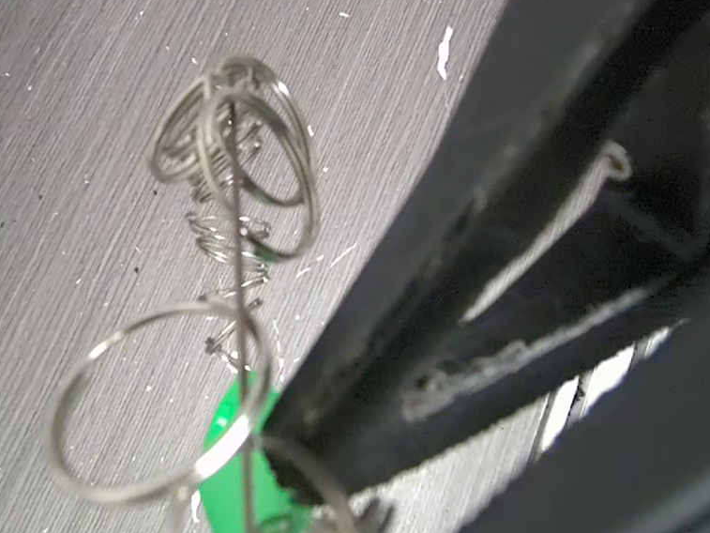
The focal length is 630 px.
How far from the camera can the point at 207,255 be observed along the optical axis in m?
0.362

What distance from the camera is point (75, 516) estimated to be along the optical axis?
12.84 inches

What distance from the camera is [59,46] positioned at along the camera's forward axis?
346 millimetres

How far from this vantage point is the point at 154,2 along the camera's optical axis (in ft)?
1.204

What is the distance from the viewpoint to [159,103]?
0.362 meters

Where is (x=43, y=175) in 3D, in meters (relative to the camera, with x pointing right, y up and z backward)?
(-0.179, 0.049, -0.336)

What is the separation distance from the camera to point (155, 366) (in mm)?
347

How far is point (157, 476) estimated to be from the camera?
1.121 feet

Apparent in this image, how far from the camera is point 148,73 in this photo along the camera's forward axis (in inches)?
14.23

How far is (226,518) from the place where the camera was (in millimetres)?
84
